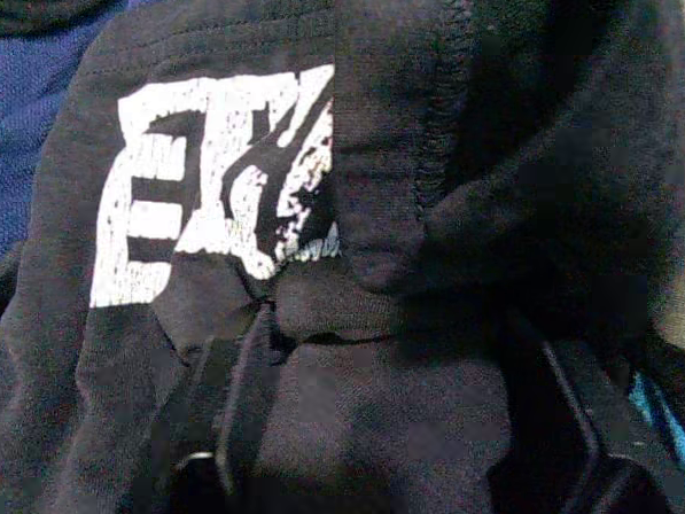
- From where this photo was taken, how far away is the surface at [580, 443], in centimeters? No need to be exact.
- 7 centimeters
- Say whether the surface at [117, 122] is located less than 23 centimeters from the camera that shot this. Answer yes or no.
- Yes
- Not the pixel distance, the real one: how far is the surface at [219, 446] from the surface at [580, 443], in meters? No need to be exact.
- 0.05 meters
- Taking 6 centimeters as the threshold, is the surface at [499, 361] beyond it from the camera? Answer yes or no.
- Yes
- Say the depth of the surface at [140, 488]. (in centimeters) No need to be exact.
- 6 centimeters
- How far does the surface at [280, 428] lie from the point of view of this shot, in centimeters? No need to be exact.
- 9 centimeters
